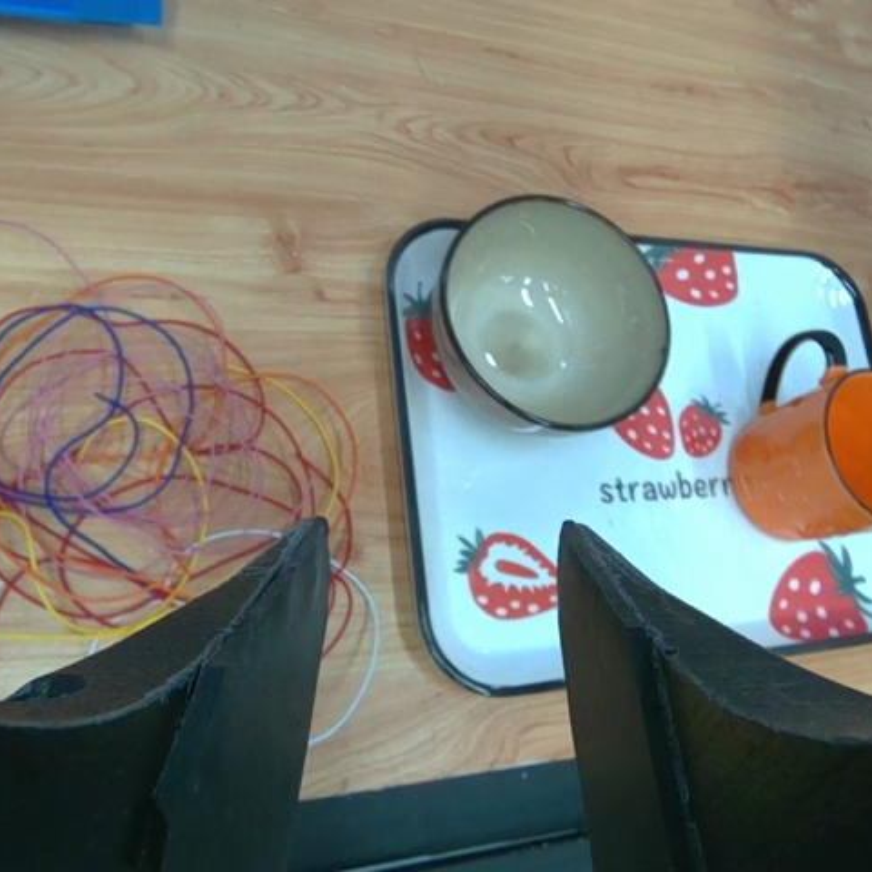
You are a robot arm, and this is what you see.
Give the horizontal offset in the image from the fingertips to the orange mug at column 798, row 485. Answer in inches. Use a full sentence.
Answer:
The left/right displacement of the orange mug relative to the tool tip is 7.7 inches right.
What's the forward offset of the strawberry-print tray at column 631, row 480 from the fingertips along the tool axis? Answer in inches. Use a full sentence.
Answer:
Along the tool axis, the strawberry-print tray sits beyond the tool tip by 8.0 inches.
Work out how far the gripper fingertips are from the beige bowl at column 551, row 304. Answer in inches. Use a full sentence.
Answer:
The straight-line distance between the gripper tips and the beige bowl is 12.8 inches.
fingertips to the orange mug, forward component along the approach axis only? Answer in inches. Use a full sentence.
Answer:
Ignoring sideways offset, the orange mug is ahead of the fingertips along the gripper's pointing direction by 7.2 inches.
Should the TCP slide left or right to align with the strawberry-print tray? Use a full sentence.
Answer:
To reach the strawberry-print tray, the hand has to go right.
